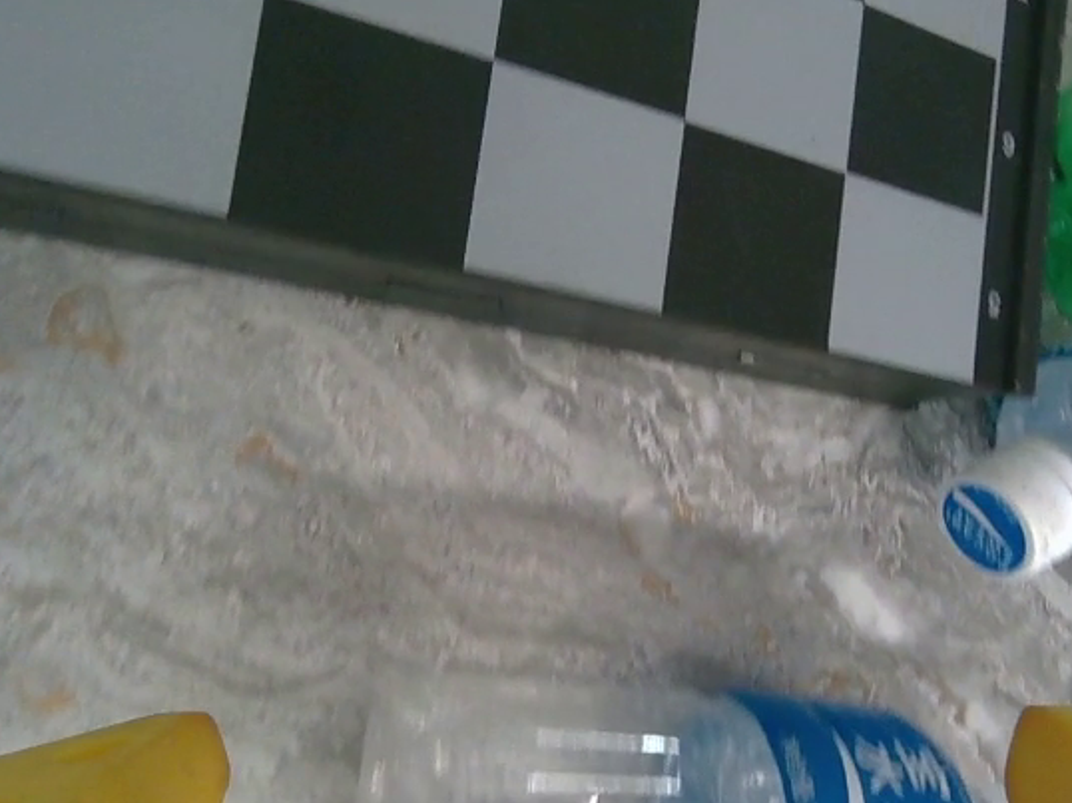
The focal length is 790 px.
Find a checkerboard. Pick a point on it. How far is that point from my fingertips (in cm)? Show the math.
Where the fingertips would meet: at (612, 755), depth ~ 9.3 cm
Checkerboard: at (772, 172), depth ~ 16.5 cm
Ahead = object depth - fingertip depth = 16.5 - 9.3 = 7.2 cm
Right of the fingertips ~ 3.5 cm
Down from the fingertips ~ -9.6 cm
Distance = sqrt(ahead**2 + right**2 + down**2) = sqrt(7.2**2 + 3.5**2 + (-9.6)**2) = 12.5 cm
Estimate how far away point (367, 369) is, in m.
0.17
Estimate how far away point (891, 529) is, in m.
0.22
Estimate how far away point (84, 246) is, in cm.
15.5
